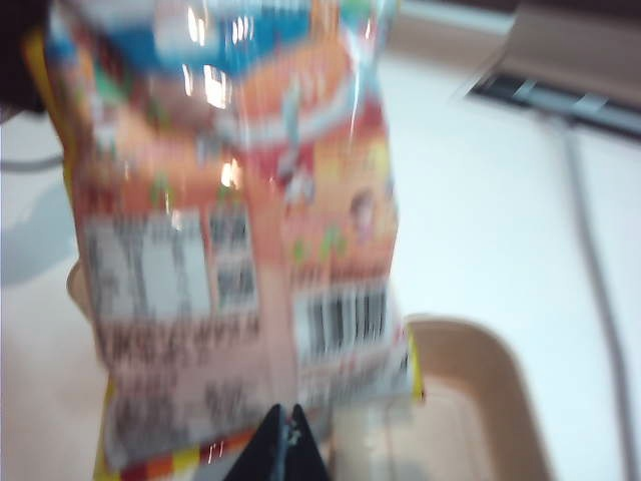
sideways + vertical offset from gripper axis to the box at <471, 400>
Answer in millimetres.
97 mm right, then 154 mm down.
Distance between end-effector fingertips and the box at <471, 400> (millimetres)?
225 mm.
